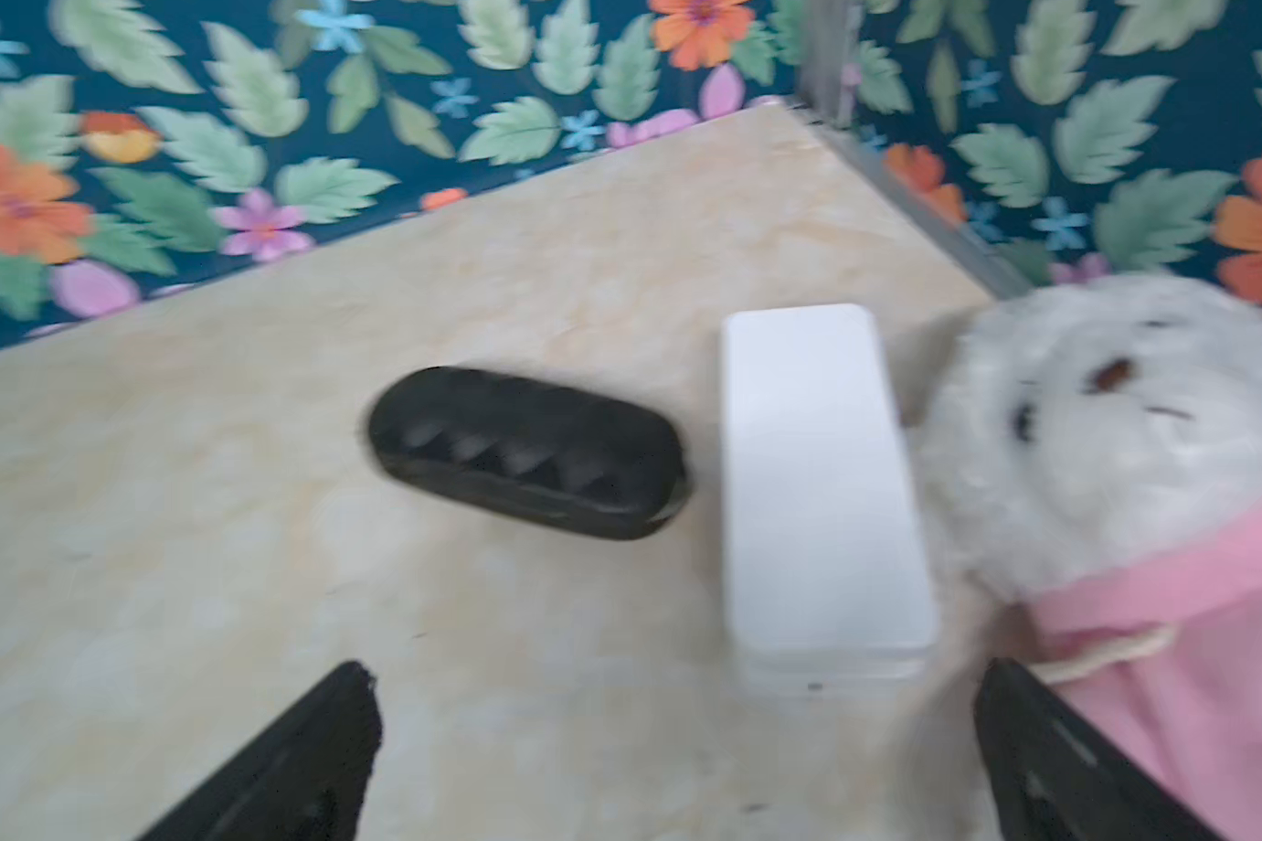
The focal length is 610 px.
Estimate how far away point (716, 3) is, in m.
0.482
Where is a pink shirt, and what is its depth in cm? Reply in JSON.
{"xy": [1251, 706], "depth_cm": 16.0}
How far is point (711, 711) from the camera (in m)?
0.227
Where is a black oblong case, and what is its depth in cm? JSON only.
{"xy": [524, 450], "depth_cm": 27.0}
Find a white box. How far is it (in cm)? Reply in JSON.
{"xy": [818, 484], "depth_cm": 22.5}
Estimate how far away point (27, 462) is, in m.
0.353
